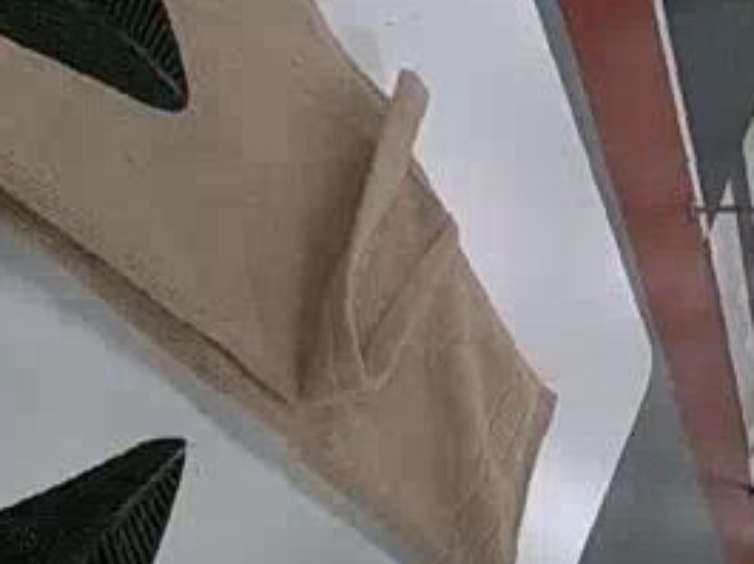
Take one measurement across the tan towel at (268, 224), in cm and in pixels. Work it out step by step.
Physical size ~ 17.0 cm
Endpoints: (169, 350), (374, 91)
Apparent size = sqrt((374 - 169)**2 + (350 - 91)**2) = 330 px
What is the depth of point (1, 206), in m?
0.218
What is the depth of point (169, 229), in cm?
24.0
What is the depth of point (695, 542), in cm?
367.9
